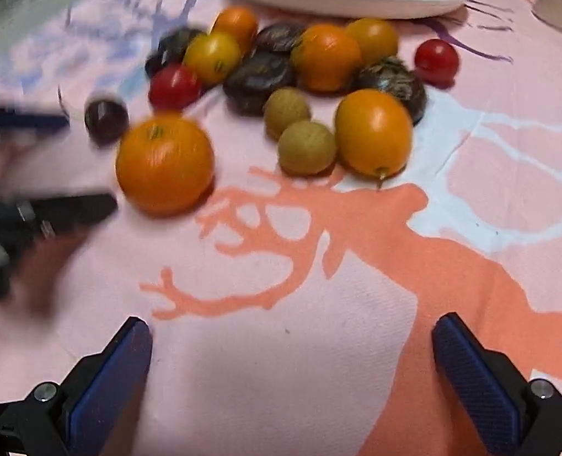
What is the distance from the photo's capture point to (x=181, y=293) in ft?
0.397

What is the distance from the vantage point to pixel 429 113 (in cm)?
16.8

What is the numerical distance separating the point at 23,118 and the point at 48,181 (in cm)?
5.2

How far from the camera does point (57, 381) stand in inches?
4.03

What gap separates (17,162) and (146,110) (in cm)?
10.8

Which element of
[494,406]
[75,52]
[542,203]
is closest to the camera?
[494,406]

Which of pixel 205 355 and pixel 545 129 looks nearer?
pixel 205 355

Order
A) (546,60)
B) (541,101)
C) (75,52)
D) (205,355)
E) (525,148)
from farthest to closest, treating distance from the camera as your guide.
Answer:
1. (75,52)
2. (546,60)
3. (541,101)
4. (525,148)
5. (205,355)

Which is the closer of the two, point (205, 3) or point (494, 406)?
point (494, 406)

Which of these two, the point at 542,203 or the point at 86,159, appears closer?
the point at 542,203

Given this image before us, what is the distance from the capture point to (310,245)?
127mm

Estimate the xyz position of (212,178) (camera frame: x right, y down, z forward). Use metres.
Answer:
(-0.032, -0.023, 0.153)

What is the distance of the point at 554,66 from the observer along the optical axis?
200 millimetres

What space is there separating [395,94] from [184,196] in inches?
4.32

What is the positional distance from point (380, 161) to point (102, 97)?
0.517 ft

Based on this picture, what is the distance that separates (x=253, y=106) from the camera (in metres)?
0.167

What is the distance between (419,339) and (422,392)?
19 mm

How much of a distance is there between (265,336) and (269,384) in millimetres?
16

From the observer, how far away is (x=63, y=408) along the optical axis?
0.060 meters

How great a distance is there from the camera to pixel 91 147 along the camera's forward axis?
0.586ft

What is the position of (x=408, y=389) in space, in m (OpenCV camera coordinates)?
(0.041, 0.052, 0.095)

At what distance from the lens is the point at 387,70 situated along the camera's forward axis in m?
0.154

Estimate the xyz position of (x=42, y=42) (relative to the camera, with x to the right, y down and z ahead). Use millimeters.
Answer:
(-346, -263, 341)
